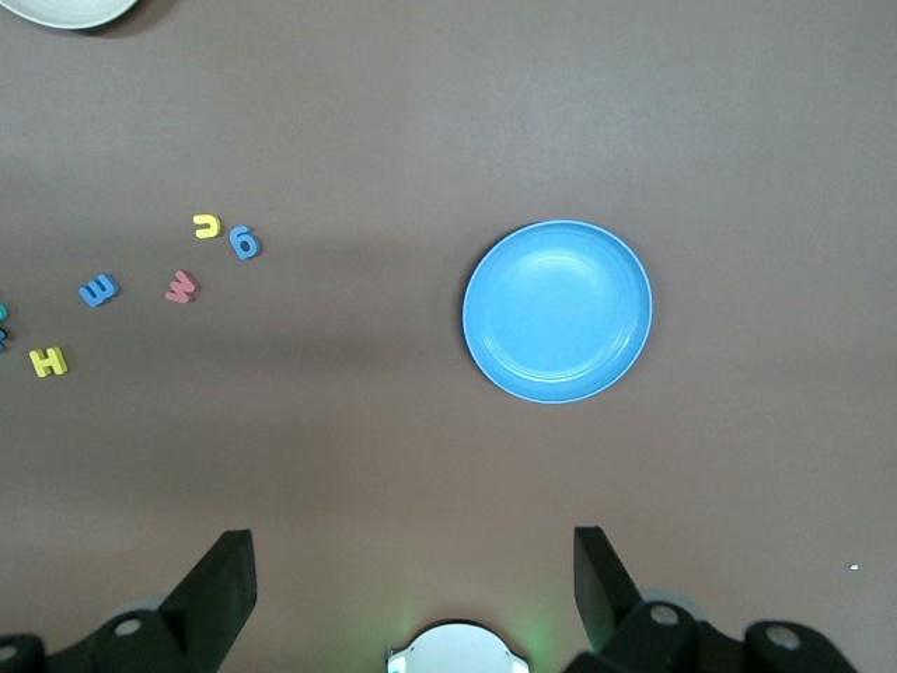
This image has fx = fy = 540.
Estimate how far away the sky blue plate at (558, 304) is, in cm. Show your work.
Physical size ~ 19.6 cm
Edge pixels: (463, 311), (651, 311)
Size in the image = 651 - 463 = 188 px
Depth = focal length * physical size / size in the image = 540 * 19.6 / 188 = 56.3 cm
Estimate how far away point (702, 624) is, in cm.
10.2
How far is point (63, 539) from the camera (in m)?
0.680
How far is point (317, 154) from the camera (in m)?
0.546
